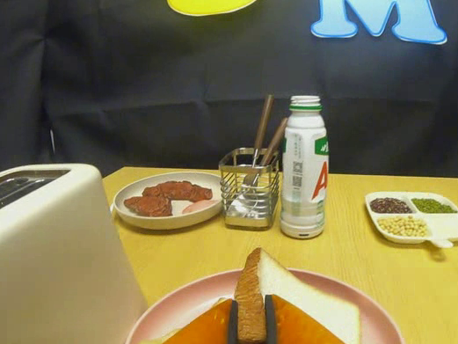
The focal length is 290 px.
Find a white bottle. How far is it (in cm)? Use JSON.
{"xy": [306, 135], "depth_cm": 32.5}
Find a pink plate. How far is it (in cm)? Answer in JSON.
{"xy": [189, 300], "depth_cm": 24.5}
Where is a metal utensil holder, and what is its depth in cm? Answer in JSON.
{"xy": [251, 183], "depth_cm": 39.8}
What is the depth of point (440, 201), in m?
0.419
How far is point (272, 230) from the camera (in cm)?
39.7
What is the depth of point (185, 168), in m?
0.771
